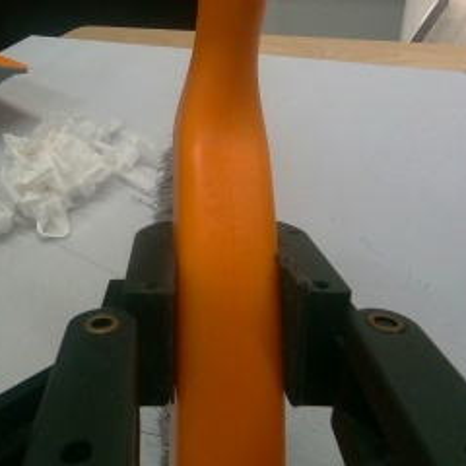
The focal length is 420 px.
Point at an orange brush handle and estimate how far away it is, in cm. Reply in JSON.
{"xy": [228, 430], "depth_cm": 7.9}
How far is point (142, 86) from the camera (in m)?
0.442
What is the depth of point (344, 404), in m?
0.073
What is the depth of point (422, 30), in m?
1.756
